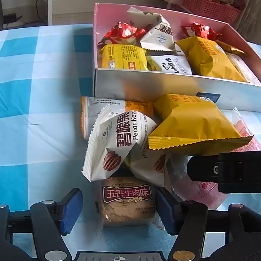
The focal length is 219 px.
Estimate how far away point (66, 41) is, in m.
0.296
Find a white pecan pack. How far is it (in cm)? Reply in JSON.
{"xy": [117, 142], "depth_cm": 14.7}
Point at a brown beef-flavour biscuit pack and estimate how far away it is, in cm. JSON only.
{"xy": [126, 201], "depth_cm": 14.4}
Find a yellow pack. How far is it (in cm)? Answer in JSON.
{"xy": [193, 125], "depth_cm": 14.2}
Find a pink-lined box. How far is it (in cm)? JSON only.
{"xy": [179, 87], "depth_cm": 21.5}
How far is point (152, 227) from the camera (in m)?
0.160
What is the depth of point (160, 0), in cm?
115.3
